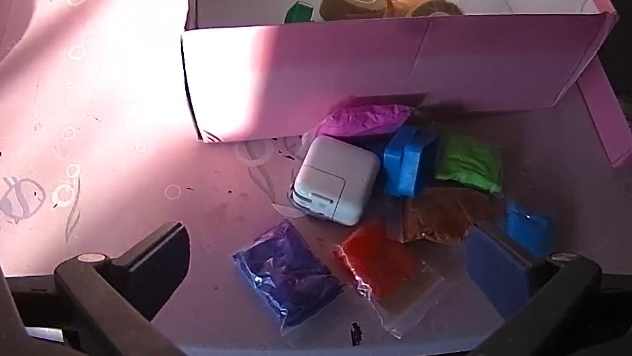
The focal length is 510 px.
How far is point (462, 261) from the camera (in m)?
0.305
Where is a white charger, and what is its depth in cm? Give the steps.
Position in the image: (333, 186)
Edges: (321, 217), (347, 143)
Span in pixels = sqrt((347 - 321)^2 + (217 - 143)^2) = 78 px
Physical span ≈ 4.8 cm
Depth = focal length * physical span / span in pixels = 510 * 4.8 / 78 = 31.4 cm
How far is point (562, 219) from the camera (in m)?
0.331
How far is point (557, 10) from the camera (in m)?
0.371
